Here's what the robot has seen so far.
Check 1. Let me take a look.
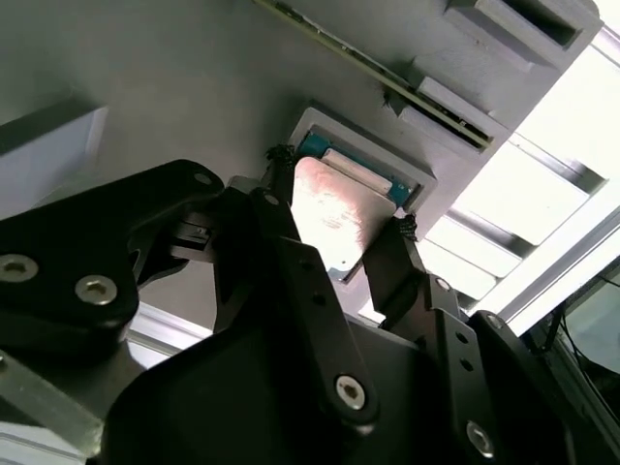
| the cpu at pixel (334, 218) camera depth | 15cm. |
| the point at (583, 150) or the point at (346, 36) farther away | The point at (583, 150). |
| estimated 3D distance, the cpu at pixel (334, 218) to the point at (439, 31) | 7cm. |
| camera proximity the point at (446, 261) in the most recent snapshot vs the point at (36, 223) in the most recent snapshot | The point at (36, 223) in the most recent snapshot. |
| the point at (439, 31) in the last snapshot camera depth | 13cm. |
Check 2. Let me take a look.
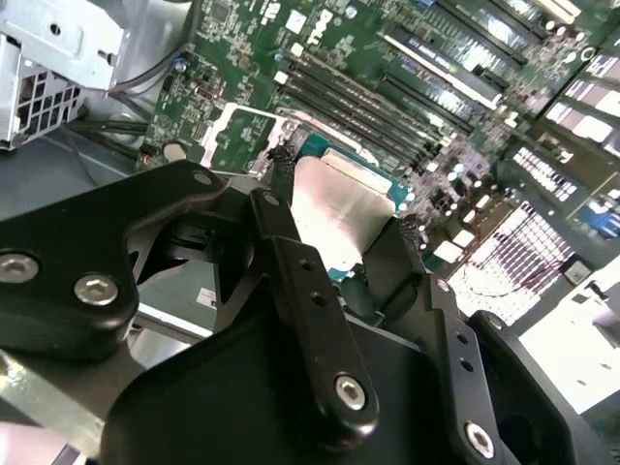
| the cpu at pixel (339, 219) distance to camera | 15cm. |
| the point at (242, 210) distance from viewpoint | 11cm. |
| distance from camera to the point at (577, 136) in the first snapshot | 15cm. |
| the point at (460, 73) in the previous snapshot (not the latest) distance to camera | 14cm. |
